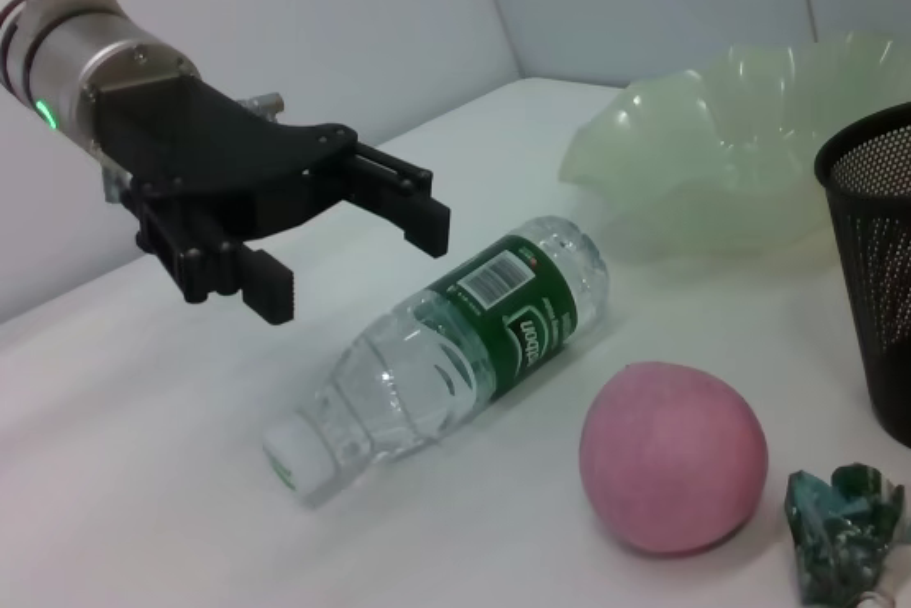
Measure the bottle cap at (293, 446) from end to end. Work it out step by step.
Real size: about 3.2 cm
Edges: (278, 424), (320, 487)
Size in pixels = sqrt((320 - 278)^2 + (487 - 424)^2) = 76 px
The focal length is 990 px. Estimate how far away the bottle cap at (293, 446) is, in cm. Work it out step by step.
Depth = focal length * real size / size in pixels = 990 * 3.2 / 76 = 41.7 cm
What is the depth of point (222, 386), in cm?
57.6
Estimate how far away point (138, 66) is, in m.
0.386
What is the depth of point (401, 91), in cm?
95.9
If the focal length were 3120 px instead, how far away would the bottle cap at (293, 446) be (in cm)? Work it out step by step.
Depth = focal length * real size / size in pixels = 3120 * 3.2 / 76 = 131.4 cm
